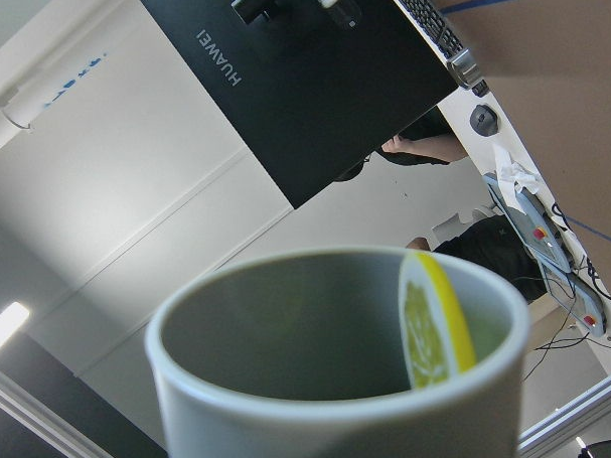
For this image, determine the depth of the yellow lemon at (435,324). -> About 123 millimetres.
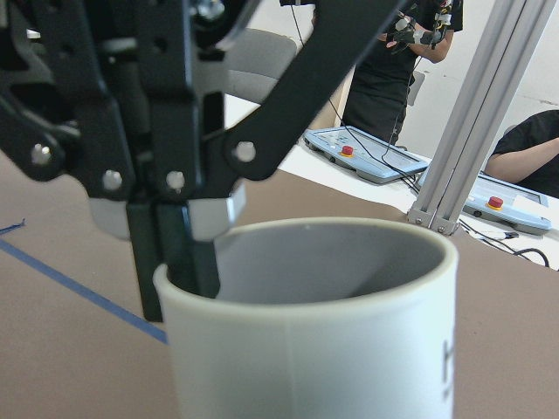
For this image, determine the depth of pixel (520,57). -> About 467 millimetres.
